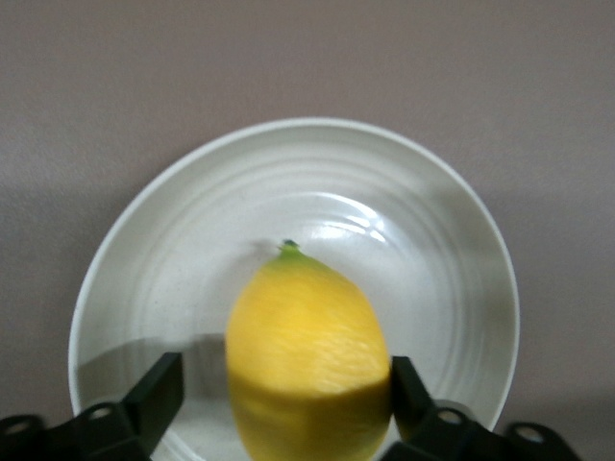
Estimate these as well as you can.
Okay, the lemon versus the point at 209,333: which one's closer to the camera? The lemon
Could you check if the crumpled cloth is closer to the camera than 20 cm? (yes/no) No crumpled cloth in view, so I can't say.
